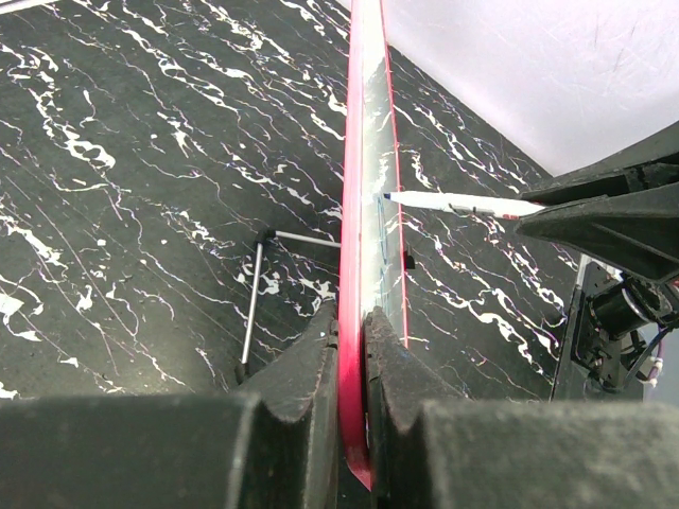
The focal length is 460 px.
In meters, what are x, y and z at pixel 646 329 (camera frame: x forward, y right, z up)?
(0.626, 0.437, -0.106)

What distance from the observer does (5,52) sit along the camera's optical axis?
17.53 inches

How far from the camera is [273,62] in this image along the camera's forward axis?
0.611m

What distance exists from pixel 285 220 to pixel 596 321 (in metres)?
0.429

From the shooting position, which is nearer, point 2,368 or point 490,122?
point 2,368

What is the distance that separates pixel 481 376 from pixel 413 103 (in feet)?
1.415

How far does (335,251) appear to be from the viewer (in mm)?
484

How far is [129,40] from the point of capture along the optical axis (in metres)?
0.522

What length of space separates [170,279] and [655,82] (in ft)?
2.345

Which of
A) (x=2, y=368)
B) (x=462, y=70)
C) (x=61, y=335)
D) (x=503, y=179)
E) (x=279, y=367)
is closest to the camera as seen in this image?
(x=279, y=367)

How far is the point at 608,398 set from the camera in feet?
1.763

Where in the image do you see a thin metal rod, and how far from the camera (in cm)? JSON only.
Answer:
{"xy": [253, 306], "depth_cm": 40.9}

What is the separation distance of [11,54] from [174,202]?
0.697 feet

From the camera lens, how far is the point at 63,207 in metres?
0.387

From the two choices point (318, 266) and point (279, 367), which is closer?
point (279, 367)

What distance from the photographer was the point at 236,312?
0.401 m

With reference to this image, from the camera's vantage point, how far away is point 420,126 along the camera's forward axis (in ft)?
2.228

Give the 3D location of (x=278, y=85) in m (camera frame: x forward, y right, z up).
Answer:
(0.590, -0.077, 0.216)
